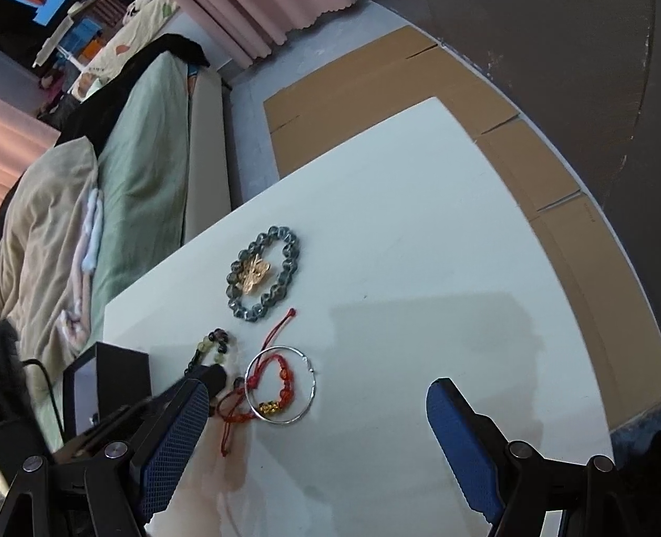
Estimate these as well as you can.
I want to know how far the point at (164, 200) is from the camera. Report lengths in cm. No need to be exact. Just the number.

59

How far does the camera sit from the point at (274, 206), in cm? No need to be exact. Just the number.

25

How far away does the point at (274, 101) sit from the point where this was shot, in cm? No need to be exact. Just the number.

114

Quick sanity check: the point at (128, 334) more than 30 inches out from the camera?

no

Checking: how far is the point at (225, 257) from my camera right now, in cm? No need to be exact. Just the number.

26

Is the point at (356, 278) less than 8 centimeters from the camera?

no

